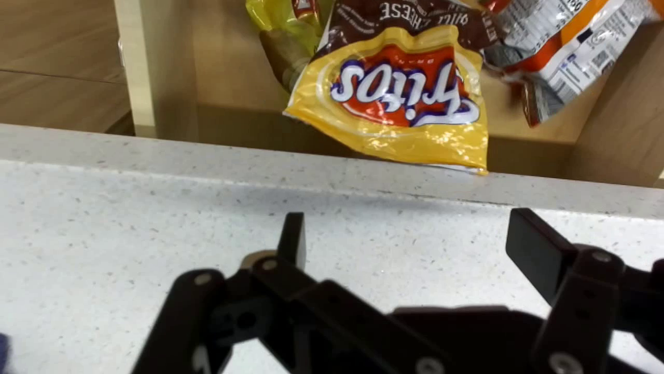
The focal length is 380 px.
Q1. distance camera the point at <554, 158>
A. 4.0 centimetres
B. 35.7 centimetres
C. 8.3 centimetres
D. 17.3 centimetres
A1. B

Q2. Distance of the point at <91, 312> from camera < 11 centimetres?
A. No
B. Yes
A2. A

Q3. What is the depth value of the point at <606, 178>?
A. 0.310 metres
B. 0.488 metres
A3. A

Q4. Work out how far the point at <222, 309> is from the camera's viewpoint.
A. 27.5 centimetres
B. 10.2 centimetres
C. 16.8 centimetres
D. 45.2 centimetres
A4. B

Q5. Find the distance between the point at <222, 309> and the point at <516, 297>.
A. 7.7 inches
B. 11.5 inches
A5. A

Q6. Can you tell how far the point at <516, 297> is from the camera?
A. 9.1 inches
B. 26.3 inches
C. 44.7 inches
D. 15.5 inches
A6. A

